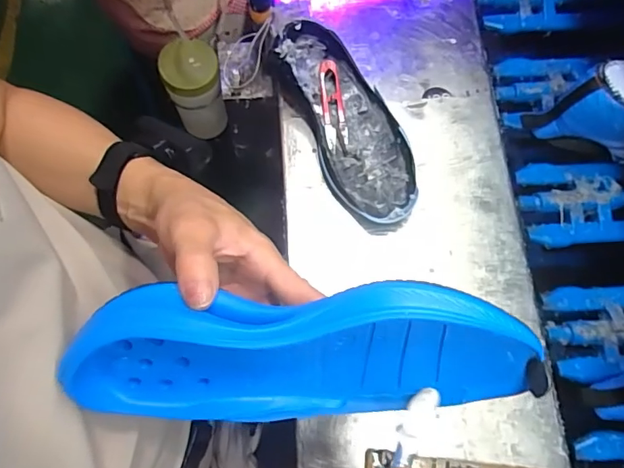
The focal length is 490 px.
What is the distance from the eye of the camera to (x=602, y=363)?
504mm

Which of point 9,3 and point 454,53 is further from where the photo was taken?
point 9,3

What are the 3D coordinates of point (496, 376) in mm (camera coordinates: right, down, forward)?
(113, 87, 303)

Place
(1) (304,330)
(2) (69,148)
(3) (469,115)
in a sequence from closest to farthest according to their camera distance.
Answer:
(1) (304,330) < (2) (69,148) < (3) (469,115)

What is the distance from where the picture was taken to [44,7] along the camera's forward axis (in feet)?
5.500

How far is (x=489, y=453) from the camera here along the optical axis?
44.3 cm

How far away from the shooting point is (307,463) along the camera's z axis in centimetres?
44.0

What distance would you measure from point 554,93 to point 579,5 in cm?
15.1

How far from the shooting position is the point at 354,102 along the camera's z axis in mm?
535

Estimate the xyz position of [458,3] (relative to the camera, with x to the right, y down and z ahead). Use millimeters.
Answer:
(178, -283, 600)

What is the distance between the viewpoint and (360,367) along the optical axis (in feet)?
1.028

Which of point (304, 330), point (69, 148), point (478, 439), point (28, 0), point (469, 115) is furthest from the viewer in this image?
point (28, 0)

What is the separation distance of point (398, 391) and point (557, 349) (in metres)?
0.271

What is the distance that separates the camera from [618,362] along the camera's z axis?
50.3 cm

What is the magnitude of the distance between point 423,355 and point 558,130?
360 millimetres

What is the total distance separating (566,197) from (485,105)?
13.6 centimetres

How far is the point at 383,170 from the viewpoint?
0.515 meters

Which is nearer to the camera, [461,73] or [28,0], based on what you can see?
[461,73]

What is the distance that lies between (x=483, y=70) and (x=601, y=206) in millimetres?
201

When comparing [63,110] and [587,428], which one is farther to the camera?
[587,428]

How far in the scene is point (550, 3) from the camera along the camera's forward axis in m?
0.648

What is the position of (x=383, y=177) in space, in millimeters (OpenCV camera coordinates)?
(74, -59, 513)

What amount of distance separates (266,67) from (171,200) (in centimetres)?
35.2
